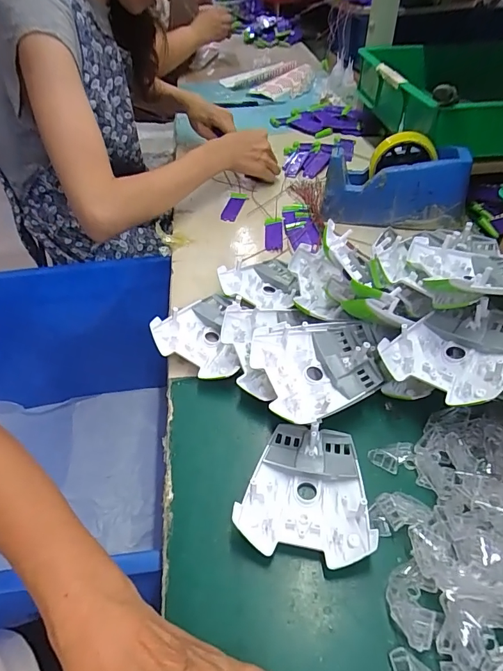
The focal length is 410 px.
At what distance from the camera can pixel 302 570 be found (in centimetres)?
29.9

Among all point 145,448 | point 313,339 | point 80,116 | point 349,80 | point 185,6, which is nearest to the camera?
point 313,339

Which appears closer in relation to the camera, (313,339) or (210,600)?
(210,600)

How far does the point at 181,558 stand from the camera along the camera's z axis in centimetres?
30.6

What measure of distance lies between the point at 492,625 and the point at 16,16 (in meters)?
0.76

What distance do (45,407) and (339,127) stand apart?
87.0cm

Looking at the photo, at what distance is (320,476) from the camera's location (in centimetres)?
33.7

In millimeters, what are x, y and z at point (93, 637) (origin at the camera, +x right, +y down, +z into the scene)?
(-86, 166, 221)

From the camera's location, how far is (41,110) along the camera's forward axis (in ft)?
1.79

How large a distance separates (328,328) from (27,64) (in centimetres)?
50.2

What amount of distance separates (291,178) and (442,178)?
0.27 m

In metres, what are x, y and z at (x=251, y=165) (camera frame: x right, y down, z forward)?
(-0.001, -0.283, 0.691)

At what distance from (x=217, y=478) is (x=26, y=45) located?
563 mm

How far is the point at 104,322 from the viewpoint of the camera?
0.74 m

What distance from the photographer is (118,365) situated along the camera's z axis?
0.83 meters

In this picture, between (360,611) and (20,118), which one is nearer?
(360,611)

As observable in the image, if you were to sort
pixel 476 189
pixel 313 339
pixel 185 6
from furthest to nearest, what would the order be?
pixel 185 6 > pixel 476 189 > pixel 313 339

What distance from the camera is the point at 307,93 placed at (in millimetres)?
1089

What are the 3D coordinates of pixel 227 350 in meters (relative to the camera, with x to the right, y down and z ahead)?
(-0.026, 0.016, 0.450)

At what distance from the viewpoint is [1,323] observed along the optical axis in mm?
722

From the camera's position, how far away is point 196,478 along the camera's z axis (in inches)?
13.85

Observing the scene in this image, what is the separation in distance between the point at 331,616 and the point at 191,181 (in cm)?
57.1

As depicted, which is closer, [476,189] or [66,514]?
[66,514]
